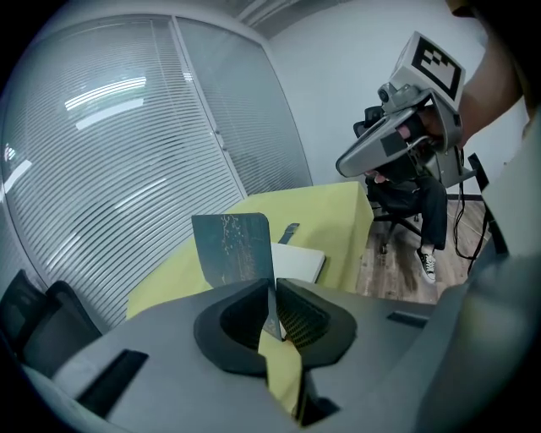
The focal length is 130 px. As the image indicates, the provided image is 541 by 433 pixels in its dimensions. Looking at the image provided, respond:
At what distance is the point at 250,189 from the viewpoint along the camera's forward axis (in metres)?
0.829

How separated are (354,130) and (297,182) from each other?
74.7 centimetres

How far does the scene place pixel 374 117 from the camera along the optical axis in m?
0.725

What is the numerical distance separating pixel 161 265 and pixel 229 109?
37.51 inches

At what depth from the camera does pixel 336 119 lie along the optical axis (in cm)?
110.7

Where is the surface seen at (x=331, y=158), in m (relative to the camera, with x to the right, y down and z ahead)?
(0.716, -0.684, 1.364)

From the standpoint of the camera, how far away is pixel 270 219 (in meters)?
0.400

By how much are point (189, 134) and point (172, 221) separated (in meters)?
0.427

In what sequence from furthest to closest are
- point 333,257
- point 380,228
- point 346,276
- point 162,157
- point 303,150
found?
point 303,150, point 380,228, point 162,157, point 333,257, point 346,276

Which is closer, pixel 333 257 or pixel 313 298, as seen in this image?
pixel 313 298

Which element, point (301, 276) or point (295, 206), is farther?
point (295, 206)

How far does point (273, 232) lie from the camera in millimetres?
328

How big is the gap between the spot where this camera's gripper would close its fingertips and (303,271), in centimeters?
9.0

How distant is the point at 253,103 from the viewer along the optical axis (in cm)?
81.8

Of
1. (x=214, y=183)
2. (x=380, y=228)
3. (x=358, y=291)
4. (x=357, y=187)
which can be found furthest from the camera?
(x=380, y=228)

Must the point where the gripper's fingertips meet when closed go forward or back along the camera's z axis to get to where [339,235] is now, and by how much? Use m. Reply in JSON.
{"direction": "forward", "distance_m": 0.125}

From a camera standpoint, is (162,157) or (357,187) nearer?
(357,187)

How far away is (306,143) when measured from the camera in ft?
4.617

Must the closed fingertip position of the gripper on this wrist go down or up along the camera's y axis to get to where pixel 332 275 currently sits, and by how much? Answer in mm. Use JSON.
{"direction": "down", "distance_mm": 37}

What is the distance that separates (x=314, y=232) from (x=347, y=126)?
1.480 metres

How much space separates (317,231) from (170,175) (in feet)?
1.991

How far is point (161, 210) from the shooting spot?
1.413 feet

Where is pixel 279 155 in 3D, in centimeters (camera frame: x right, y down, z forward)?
(6.9, -54.5, 107.8)

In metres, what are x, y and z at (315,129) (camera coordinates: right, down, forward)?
(0.510, -0.998, 1.270)

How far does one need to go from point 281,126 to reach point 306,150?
1.621 ft

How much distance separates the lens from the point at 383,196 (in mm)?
792

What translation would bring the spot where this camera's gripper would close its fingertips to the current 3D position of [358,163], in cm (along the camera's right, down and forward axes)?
(8.3, -10.8, 0.2)
